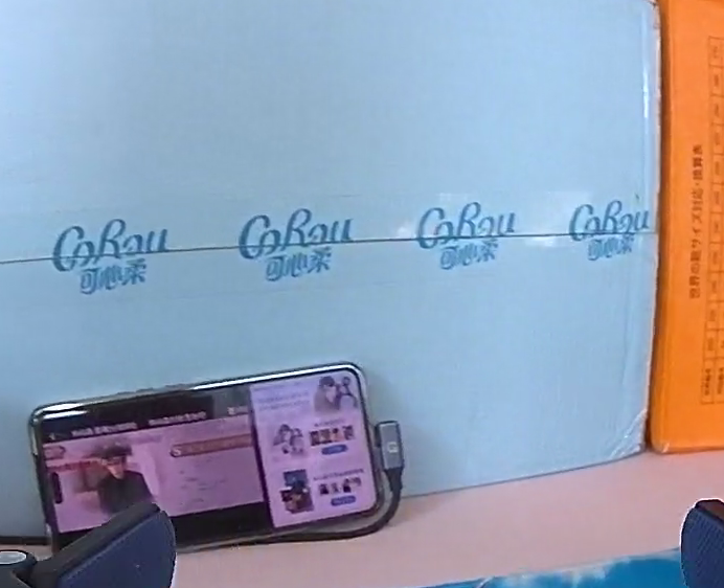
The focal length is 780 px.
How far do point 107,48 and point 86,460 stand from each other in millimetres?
192

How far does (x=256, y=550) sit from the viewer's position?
32.7 cm

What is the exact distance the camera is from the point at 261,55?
14.73 inches

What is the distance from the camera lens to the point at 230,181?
37.6 cm

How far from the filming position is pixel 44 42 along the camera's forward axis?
1.096 ft

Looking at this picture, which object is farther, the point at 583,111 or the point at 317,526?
the point at 583,111

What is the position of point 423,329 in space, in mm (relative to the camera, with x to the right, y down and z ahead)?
(31, 18, 400)

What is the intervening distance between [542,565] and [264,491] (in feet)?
0.419

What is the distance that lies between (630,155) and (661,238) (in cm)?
5.0

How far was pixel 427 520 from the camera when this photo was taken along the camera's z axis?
0.357 meters

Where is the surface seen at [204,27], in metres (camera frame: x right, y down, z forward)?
(-0.079, -0.130, 0.362)

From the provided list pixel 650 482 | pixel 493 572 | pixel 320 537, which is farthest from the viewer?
pixel 650 482

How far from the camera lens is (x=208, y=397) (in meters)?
0.352

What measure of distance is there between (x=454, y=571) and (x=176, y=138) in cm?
23.6

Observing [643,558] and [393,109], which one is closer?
[643,558]

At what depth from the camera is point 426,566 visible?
312 mm

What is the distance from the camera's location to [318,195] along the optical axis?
38.9 cm

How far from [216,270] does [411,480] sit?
0.147m

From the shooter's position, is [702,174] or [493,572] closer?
[493,572]

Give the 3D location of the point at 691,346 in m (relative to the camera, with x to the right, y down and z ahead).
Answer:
(0.186, 0.029, 0.413)

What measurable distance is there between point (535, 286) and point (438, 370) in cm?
6.8

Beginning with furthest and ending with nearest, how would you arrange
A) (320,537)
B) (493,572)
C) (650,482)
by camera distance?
(650,482) → (320,537) → (493,572)

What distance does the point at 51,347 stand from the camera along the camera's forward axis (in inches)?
13.90
